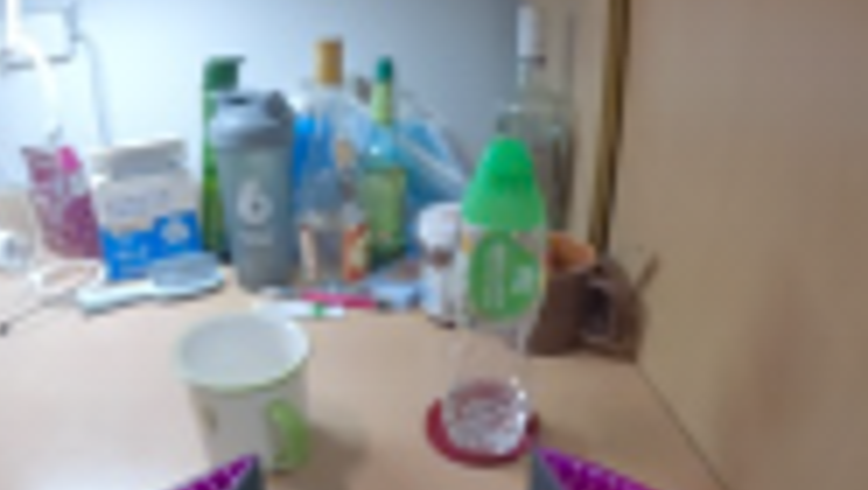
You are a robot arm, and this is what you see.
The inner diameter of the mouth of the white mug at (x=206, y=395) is 0.09 m.
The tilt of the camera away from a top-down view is 65°.
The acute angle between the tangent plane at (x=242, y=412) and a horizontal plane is 89°.
